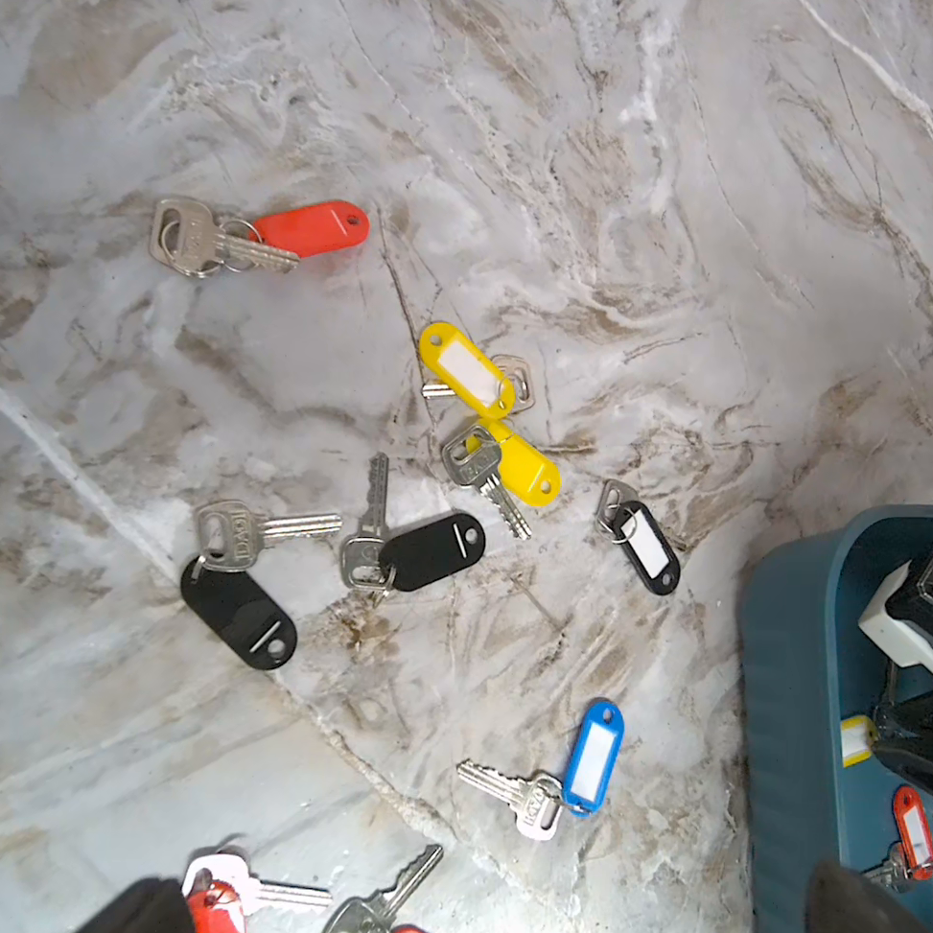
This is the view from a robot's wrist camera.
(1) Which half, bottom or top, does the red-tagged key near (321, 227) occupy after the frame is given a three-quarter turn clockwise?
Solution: bottom
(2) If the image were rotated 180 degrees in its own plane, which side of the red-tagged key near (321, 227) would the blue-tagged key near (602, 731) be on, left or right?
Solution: left
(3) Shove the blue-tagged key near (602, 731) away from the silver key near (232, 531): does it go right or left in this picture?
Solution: right
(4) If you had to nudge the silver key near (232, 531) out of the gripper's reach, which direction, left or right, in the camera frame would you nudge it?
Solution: left
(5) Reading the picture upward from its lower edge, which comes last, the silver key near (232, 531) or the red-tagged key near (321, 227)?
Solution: the red-tagged key
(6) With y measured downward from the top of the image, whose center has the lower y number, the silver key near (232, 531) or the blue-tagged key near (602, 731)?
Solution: the silver key
